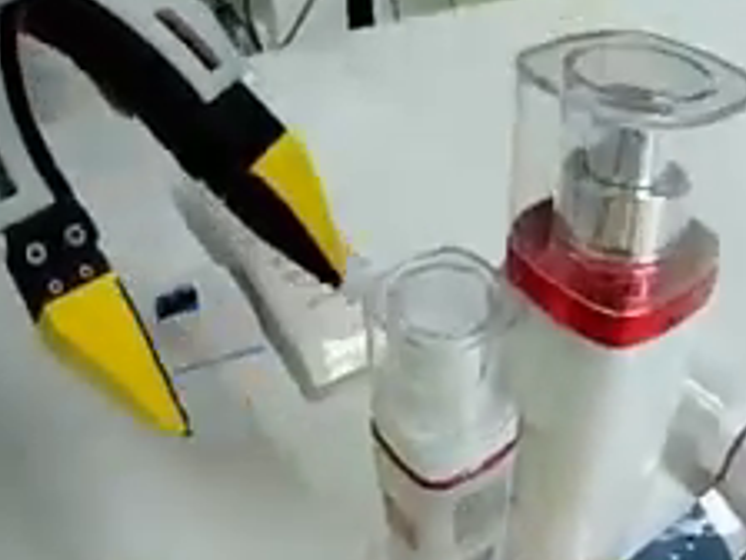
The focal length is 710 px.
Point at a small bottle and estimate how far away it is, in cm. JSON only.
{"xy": [441, 308], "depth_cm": 13.7}
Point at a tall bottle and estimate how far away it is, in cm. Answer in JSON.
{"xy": [611, 258], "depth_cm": 12.9}
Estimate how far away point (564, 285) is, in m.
0.131
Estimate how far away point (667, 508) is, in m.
0.233
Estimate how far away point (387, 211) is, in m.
0.380
